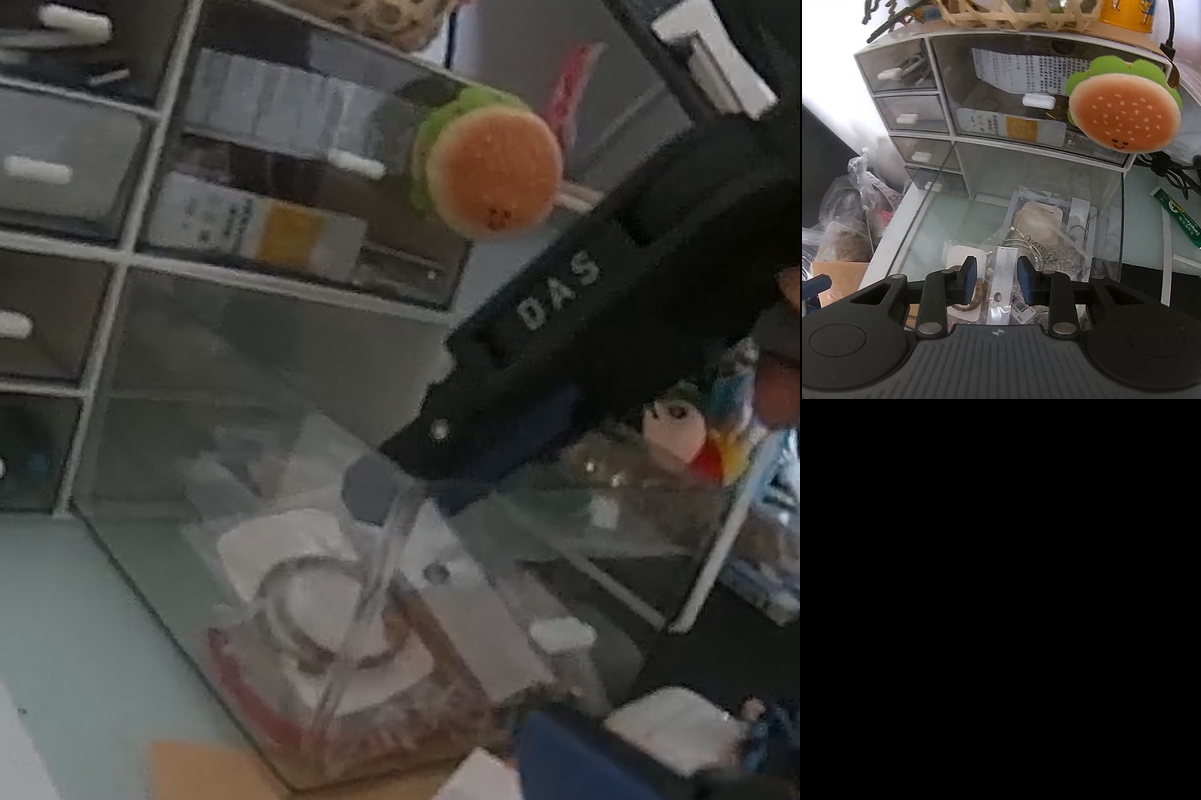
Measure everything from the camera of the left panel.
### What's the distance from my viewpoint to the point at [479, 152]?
0.324 m

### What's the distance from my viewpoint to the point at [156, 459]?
0.287 m

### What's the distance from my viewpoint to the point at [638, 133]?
0.513 m

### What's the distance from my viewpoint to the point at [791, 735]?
0.273 m

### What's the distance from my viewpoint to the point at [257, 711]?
0.229 m

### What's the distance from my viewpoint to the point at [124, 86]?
0.270 m

